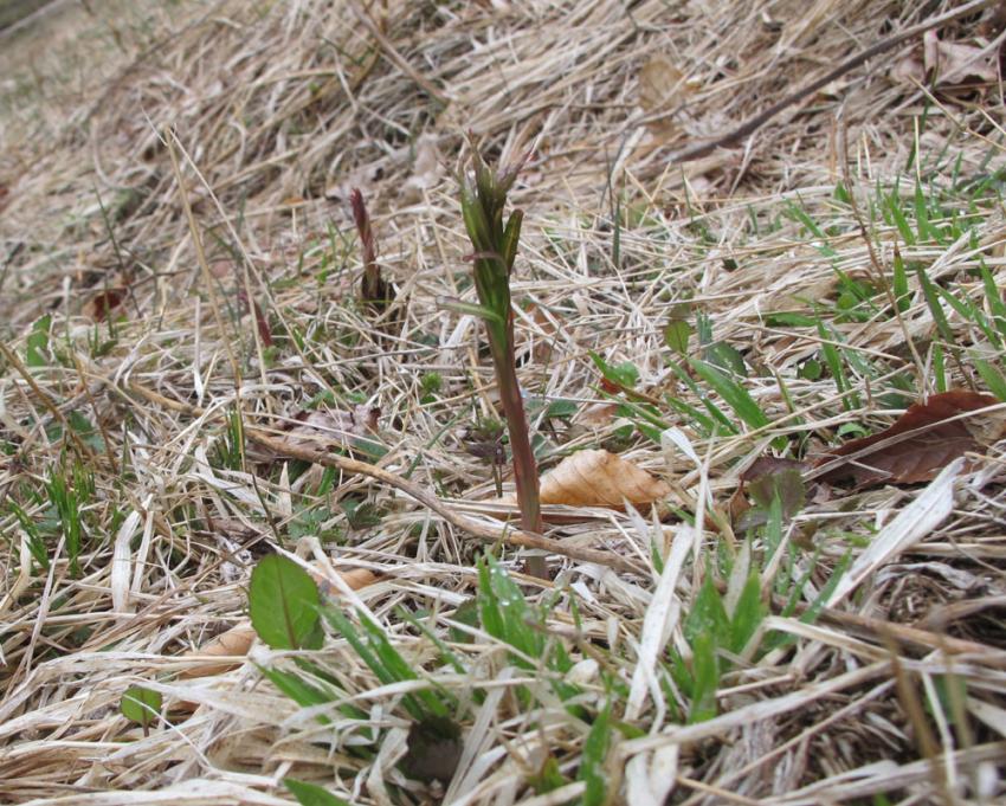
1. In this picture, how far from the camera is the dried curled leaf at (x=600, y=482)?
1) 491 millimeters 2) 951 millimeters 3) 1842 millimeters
1)
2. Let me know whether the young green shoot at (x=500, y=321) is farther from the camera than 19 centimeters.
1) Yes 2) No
1)
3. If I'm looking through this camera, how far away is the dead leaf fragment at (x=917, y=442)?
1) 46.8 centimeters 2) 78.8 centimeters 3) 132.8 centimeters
1)
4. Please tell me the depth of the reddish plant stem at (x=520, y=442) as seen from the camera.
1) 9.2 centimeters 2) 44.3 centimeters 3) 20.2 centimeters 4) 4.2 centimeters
2)
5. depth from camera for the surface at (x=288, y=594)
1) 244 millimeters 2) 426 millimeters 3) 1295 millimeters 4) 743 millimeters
2)
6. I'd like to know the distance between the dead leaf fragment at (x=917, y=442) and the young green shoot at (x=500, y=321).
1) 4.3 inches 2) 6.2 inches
2)
